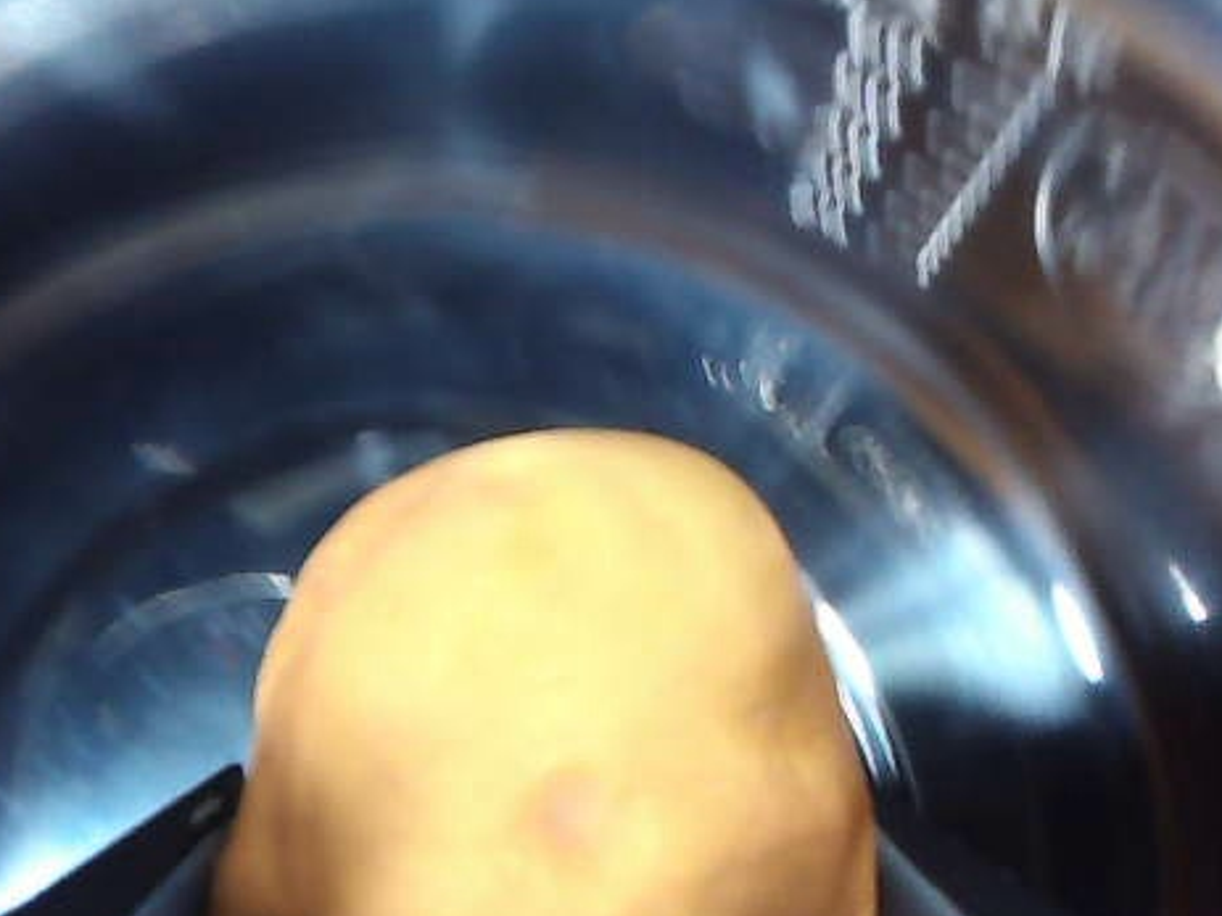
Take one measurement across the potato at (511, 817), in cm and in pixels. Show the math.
Physical size ≈ 5.5 cm
Endpoints: (236, 817), (872, 817)
Size in pixels = 872 - 236 = 636 px
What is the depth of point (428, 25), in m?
0.124
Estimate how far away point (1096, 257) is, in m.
0.110
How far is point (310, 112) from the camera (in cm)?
13.4
